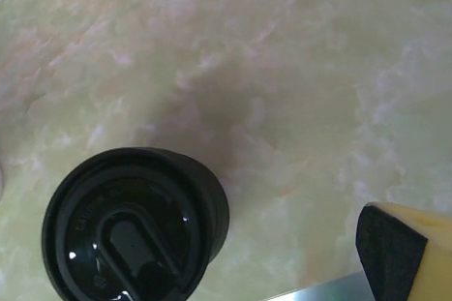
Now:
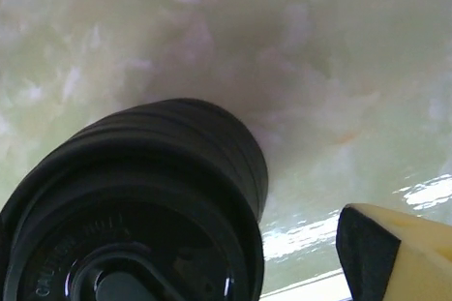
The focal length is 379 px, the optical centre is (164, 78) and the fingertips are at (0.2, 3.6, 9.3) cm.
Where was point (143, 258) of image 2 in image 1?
[138, 212]
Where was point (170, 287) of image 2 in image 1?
[152, 234]
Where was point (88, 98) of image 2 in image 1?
[106, 148]
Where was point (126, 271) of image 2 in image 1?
[128, 220]
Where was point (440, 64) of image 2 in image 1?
[346, 145]
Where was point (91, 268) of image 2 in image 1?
[108, 216]
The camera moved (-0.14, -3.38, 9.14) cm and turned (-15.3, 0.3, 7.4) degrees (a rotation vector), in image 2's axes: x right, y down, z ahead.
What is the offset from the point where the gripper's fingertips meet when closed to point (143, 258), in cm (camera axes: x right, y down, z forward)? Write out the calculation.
Match in image 1: (138, 212)
Lens distortion: small
Without the rotation = (138, 212) rotated by (15.3, -0.3, -7.4) degrees = (148, 108)
Parallax in y = 108 − 258 = -150 px
Pixels from centre = 108 − 78 = 30 px
Depth = (focal length × move down − pixels from centre × move ahead) / parallax = (379 × (-3.38) − 30 × 9.14) / (-150) = (-1281.02 − 274.2) / (-150) = -1555.22 / (-150) = 10.4 cm
Right of the camera = (x − centre x) × depth / focal length = (143 − 164) × 10.4 / 379 = -0.6 cm
Down from the camera = (y − centre y) × depth / focal length = (258 − 78) × 10.4 / 379 = 4.9 cm
From the fingertips = (right, down, depth) − fingertips = (-0.6, 4.9, 10.4) − (0.2, 3.6, 9.3) = (-0.8, 1.3, 1.1) cm
Between the fingers? maybe
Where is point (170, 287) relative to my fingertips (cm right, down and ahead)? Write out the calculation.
Match in image 1: (152, 234)
Lens distortion: small
Without the rotation = (152, 234) rotated by (15.3, -0.3, -7.4) degrees = (163, 126)
Parallax in y = 126 − 287 = -161 px
Pixels from centre = 126 − 78 = 48 px
Depth = (focal length × move down − pixels from centre × move ahead) / parallax = (379 × (-3.38) − 48 × 9.14) / (-161) = (-1281.02 − 438.72) / (-161) = -1719.74 / (-161) = 10.7 cm
Right of the camera = (x − centre x) × depth / focal length = (170 − 164) × 10.7 / 379 = 0.2 cm
Down from the camera = (y − centre y) × depth / focal length = (287 − 78) × 10.7 / 379 = 5.9 cm
From the fingertips = (right, down, depth) − fingertips = (0.2, 5.9, 10.7) − (0.2, 3.6, 9.3) = (0.0, 2.3, 1.4) cm
Between the fingers? no
